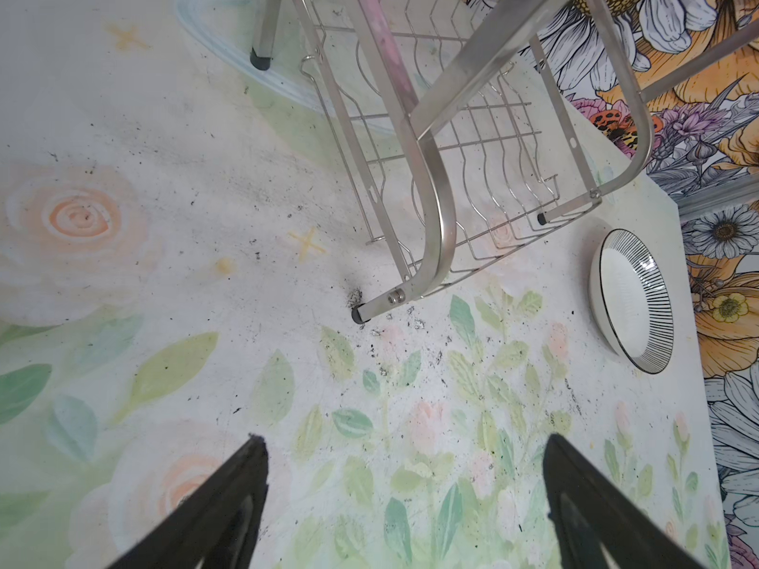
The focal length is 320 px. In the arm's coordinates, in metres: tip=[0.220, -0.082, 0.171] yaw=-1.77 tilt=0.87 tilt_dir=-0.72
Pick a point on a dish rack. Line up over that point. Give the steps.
Dish rack: pixel (465, 180)
Where the gripper would land: (296, 402)
Error right in the image ≈ 0.176 m
Error up in the image ≈ 0.222 m
Image right, in the arm's axes = (cos(yaw), sin(yaw)) = (cos(-1.77), sin(-1.77)) = (-0.198, -0.980)
Image up, in the arm's axes = (-sin(yaw), cos(yaw)) = (0.980, -0.198)
Move = error right * image right + error up * image up = 0.176 * (-0.198, -0.980) + 0.222 * (0.980, -0.198) = (0.183, -0.216) m
New position = tip + move = (0.220, -0.082) + (0.183, -0.216) = (0.403, -0.298) m
Length of the move = sqrt(0.183^2 + (-0.216)^2) = 0.283 m
Lined up already (within 0.02 m)? 0.283 >= 0.02, so no
